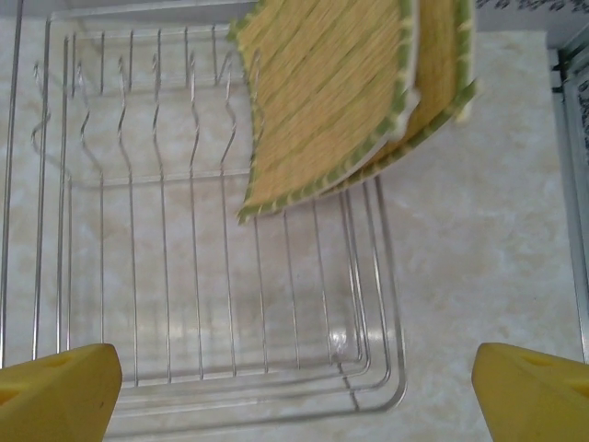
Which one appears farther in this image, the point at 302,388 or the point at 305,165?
the point at 302,388

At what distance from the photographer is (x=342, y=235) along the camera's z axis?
0.382m

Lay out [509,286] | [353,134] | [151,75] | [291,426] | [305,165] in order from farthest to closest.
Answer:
[151,75], [509,286], [291,426], [305,165], [353,134]

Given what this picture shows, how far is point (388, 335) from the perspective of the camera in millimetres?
364

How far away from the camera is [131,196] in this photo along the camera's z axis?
384 millimetres

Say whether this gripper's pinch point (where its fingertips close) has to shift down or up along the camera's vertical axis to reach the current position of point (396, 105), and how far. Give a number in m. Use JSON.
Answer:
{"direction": "up", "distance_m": 0.092}

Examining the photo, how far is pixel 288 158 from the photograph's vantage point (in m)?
0.306

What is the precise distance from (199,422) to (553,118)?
1.651ft

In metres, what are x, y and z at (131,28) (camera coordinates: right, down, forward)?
(-0.191, -0.230, 0.418)

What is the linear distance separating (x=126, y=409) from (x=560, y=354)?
1.424 ft

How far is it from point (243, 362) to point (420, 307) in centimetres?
18.7

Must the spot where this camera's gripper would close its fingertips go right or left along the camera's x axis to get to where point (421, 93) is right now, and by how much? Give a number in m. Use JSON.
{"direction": "right", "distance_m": 0.073}

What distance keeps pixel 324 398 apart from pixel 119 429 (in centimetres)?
19.9

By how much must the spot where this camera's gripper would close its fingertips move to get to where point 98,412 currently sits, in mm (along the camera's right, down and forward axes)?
(-47, 9, -9)

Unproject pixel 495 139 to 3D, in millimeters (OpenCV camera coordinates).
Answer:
(227, -96, 405)

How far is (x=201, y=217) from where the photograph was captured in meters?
0.382

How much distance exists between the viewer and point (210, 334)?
360 mm

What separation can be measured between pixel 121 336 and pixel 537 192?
1.522 feet

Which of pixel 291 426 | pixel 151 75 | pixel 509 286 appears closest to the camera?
pixel 291 426

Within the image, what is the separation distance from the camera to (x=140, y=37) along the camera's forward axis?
41.7 centimetres

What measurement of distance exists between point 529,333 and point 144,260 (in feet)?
1.322

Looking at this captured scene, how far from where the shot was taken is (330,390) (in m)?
0.351

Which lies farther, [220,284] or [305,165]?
[220,284]

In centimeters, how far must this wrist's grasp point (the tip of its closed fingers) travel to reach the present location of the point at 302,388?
28.7

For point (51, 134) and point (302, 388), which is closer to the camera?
point (302, 388)

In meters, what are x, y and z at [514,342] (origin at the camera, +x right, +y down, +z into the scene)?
(0.224, 0.119, 0.365)

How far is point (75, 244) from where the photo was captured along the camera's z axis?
1.228 feet
